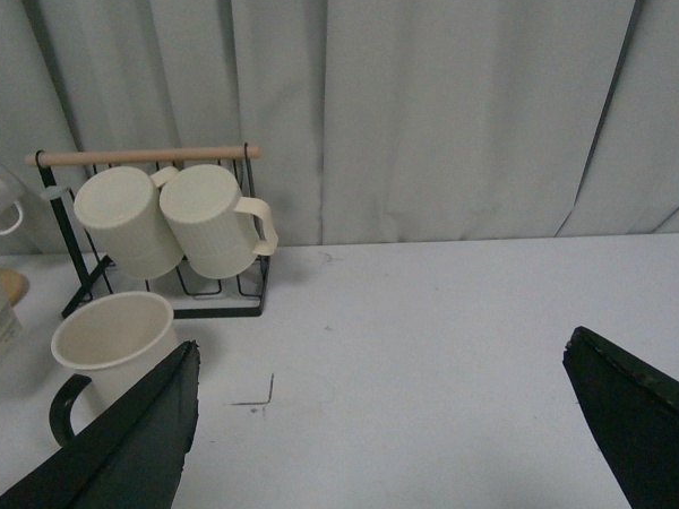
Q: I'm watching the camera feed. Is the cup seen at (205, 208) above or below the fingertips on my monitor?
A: In the image, the cup seen at (205, 208) is above the fingertips.
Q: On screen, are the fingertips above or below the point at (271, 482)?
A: The fingertips appear above the point at (271, 482) in the picture.
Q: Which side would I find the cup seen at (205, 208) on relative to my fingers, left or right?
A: Should be left.
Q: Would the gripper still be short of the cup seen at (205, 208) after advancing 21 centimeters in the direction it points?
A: Yes.
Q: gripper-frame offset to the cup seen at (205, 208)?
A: Go 12.1 centimeters to the left, 10.9 centimeters down and 29.6 centimeters forward.
